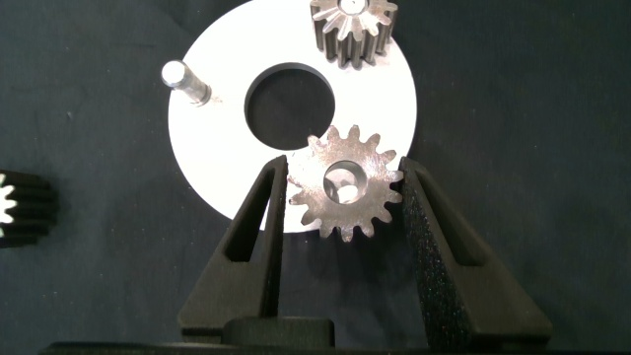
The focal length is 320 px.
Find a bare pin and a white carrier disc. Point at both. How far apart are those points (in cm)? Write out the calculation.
Bare pin: pixel (185, 81), depth: about 15.8 cm
White carrier disc: pixel (206, 148), depth: about 17.7 cm
Offset across the image: about 3.2 cm
Depth offset = 17.7 - 15.8 = 1.9 cm
Total distance = sqrt(offset across the image^2 + depth offset^2) = sqrt(3.2^2 + 1.9^2) = 3.7 cm
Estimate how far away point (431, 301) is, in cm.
8.8
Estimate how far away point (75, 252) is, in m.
0.179
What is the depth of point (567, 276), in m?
0.166
